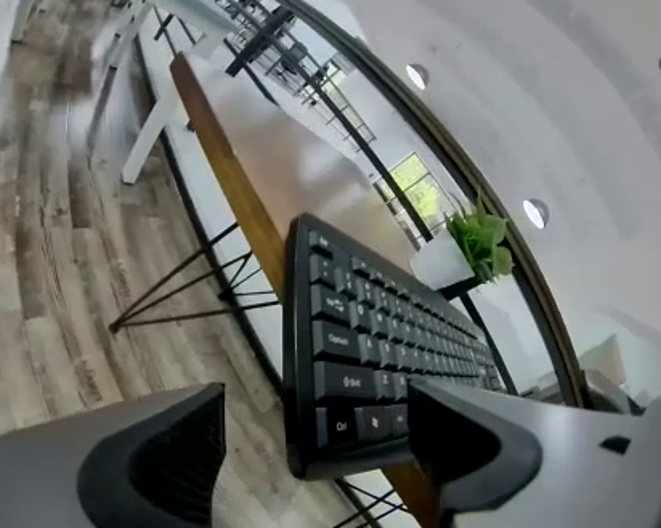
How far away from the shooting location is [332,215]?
0.269 meters

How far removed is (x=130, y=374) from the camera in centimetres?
55.2

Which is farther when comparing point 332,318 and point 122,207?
point 122,207

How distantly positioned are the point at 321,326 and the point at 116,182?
121.4cm

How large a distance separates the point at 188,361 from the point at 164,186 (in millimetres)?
855

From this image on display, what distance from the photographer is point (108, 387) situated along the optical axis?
479mm

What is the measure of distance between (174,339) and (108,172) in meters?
0.796

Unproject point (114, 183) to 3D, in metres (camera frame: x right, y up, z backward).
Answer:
(-0.924, 0.351, -0.803)

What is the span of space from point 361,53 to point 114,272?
3.867ft

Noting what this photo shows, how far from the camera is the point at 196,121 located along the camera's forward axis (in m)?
0.177

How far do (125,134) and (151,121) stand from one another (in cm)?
47.3

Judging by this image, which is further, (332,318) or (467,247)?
(467,247)

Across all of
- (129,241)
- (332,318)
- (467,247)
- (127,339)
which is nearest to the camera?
(332,318)

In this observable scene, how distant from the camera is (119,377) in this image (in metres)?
0.520

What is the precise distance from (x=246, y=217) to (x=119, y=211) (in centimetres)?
101.7

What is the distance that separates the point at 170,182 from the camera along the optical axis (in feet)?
3.550

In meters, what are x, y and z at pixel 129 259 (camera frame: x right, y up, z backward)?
(-0.735, 0.020, -0.731)

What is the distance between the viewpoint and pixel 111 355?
1.752ft

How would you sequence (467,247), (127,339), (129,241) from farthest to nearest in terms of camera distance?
(129,241)
(127,339)
(467,247)

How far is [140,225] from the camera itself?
83.4cm

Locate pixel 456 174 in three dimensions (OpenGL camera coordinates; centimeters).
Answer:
(37.7, 26.9, -65.9)

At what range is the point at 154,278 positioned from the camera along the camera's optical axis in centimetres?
78.5
